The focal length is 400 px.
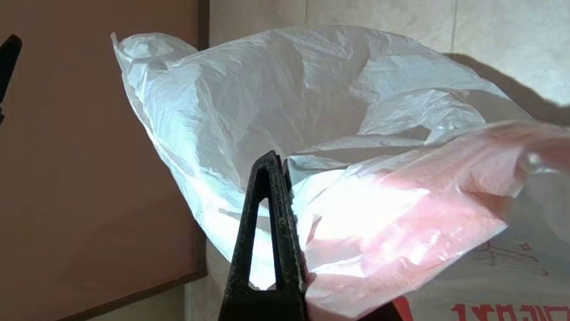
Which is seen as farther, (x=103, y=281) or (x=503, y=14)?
(x=103, y=281)

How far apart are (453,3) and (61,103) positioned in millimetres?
750

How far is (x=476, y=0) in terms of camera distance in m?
0.69

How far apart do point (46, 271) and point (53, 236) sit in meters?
0.07

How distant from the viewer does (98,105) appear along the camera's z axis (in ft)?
2.73

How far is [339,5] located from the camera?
2.745 feet

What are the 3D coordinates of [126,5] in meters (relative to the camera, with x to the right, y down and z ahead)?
(-0.355, -0.346, 0.873)

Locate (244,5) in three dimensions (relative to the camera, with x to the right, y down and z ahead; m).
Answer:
(-0.104, -0.379, 0.983)

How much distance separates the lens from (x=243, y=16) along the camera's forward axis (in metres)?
0.99

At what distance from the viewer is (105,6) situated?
32.69 inches

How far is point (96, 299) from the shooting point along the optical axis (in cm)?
86.4

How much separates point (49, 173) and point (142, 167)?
0.732ft

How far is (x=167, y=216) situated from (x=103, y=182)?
0.22m

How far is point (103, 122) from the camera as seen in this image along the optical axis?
2.771 feet

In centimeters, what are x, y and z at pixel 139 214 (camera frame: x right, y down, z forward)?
(-36.1, 13.3, 94.5)

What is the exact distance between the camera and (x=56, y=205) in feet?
2.52

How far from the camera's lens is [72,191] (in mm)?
795

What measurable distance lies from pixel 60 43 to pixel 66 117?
0.475 feet

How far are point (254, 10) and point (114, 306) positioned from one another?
781 millimetres
